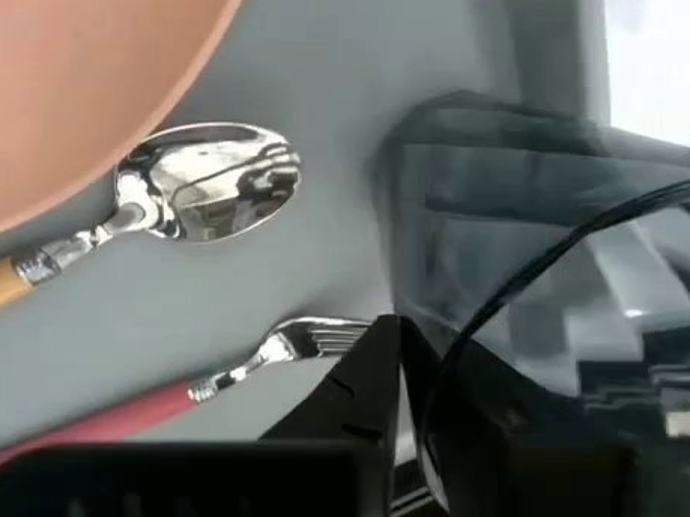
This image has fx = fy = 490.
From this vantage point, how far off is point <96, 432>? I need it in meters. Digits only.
0.219
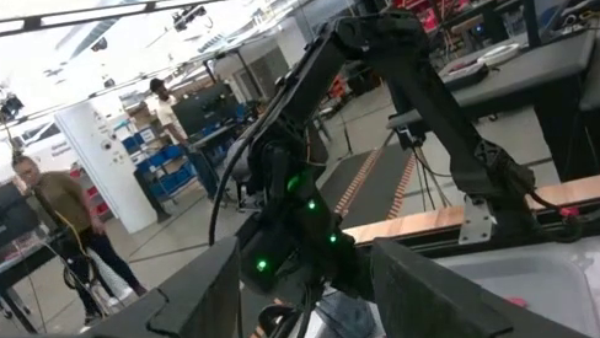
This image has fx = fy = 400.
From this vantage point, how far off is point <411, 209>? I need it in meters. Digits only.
2.800
